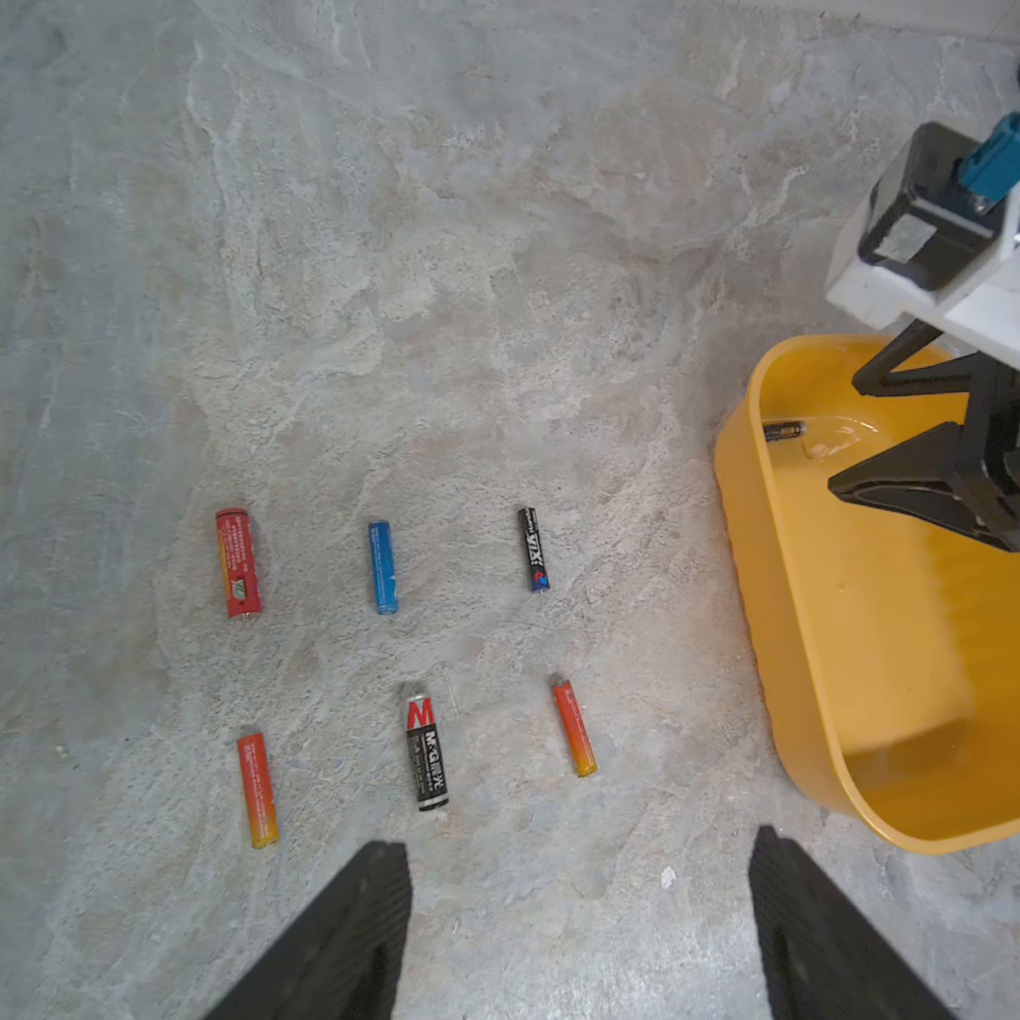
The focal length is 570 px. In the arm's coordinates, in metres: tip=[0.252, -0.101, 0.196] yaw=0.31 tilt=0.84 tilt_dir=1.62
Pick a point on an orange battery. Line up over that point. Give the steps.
Orange battery: pixel (253, 752)
Spot straight below the gripper: (479, 780)
Gap right in the picture ≈ -0.095 m
Gap up in the picture ≈ 0.012 m
Picture right, in the arm's axes = (cos(yaw), sin(yaw)) = (cos(0.31), sin(0.31)) = (0.952, 0.305)
Picture up, in the arm's axes = (-sin(yaw), cos(yaw)) = (-0.305, 0.952)
Move = gap right × picture right + gap up × picture up = -0.095 × (0.952, 0.305) + 0.012 × (-0.305, 0.952) = (-0.094, -0.018) m
New position = tip + move = (0.252, -0.101) + (-0.094, -0.018) = (0.158, -0.119) m
Distance to move = √((-0.094)² + (-0.018)²) = 0.096 m
Already lined up (within 0.02 m)? 0.096 ≥ 0.02, so no
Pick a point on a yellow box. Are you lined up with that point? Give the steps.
Yellow box: pixel (910, 635)
Spot straight below the gripper: (479, 780)
Gap right in the picture ≈ 0.255 m
Gap up in the picture ≈ 0.072 m
Picture right, in the arm's axes = (cos(yaw), sin(yaw)) = (cos(0.31), sin(0.31)) = (0.952, 0.305)
Picture up, in the arm's axes = (-sin(yaw), cos(yaw)) = (-0.305, 0.952)
Move = gap right × picture right + gap up × picture up = 0.255 × (0.952, 0.305) + 0.072 × (-0.305, 0.952) = (0.221, 0.146) m
New position = tip + move = (0.252, -0.101) + (0.221, 0.146) = (0.473, 0.045) m
Distance to move = √(0.221² + 0.146²) = 0.265 m
Lined up (within 0.02 m)? 0.265 ≥ 0.02, so no
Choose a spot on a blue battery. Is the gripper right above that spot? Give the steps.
Blue battery: pixel (378, 525)
Spot straight below the gripper: (479, 780)
Gap right in the picture ≈ -0.056 m
Gap up in the picture ≈ 0.108 m
Picture right, in the arm's axes = (cos(yaw), sin(yaw)) = (cos(0.31), sin(0.31)) = (0.952, 0.305)
Picture up, in the arm's axes = (-sin(yaw), cos(yaw)) = (-0.305, 0.952)
Move = gap right × picture right + gap up × picture up = -0.056 × (0.952, 0.305) + 0.108 × (-0.305, 0.952) = (-0.086, 0.086) m
New position = tip + move = (0.252, -0.101) + (-0.086, 0.086) = (0.166, -0.015) m
Distance to move = √((-0.086)² + 0.086²) = 0.122 m
Lined up (within 0.02 m)? 0.122 ≥ 0.02, so no
